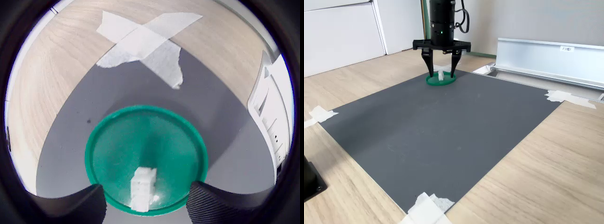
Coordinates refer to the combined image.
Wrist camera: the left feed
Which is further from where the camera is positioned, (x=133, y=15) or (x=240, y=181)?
(x=133, y=15)

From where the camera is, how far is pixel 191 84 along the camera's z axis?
0.098 m

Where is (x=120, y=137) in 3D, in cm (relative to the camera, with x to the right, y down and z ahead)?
(-1.9, 1.7, 9.6)

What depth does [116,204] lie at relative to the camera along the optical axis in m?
0.088

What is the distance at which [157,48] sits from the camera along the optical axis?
0.341 feet

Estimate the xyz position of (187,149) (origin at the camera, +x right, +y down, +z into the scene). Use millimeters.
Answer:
(24, 24, 90)

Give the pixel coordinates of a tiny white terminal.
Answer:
(143, 187)

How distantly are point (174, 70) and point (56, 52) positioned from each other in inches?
5.55

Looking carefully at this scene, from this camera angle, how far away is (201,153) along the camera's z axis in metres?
0.087

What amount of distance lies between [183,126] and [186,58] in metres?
0.050

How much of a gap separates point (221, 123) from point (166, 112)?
0.134 ft

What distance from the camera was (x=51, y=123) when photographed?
0.107 meters

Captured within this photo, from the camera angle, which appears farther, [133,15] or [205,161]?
[133,15]

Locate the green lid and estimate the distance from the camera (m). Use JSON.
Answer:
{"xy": [139, 135], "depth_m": 0.095}

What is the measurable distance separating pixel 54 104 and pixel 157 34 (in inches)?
4.48

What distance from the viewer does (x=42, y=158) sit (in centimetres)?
10.4

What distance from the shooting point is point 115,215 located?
9.0 centimetres

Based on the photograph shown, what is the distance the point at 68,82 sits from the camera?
11.0cm
